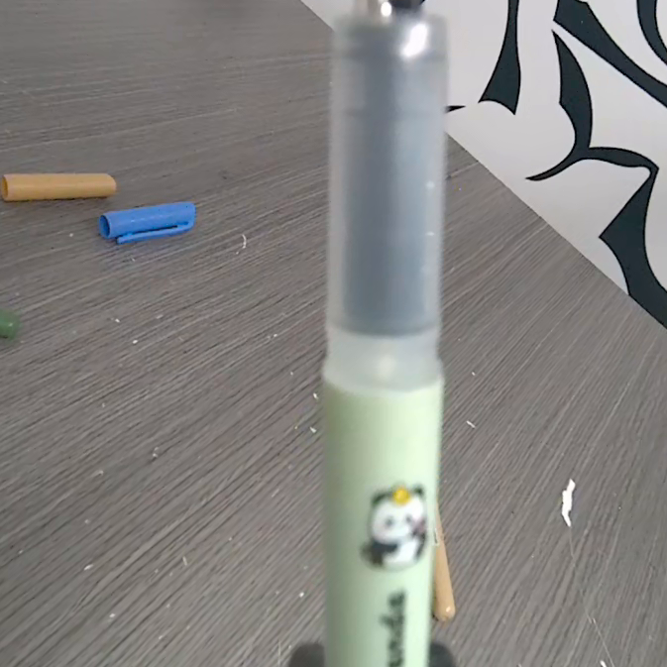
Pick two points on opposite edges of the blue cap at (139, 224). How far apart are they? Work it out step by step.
Actual span ≈ 5.6 cm
Endpoints: (99, 230), (195, 217)
Span in pixels = √((195 − 99)² + (230 − 217)²) = 97 px
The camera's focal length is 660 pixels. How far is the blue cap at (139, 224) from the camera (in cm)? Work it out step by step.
Distance = focal length × actual span / span in pixels = 660 × 5.6 / 97 = 38.1 cm
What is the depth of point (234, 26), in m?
0.61
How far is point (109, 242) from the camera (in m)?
0.36
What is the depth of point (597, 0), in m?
0.62
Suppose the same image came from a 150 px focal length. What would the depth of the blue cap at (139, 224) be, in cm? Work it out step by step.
Distance = focal length × actual span / span in pixels = 150 × 5.6 / 97 = 8.7 cm
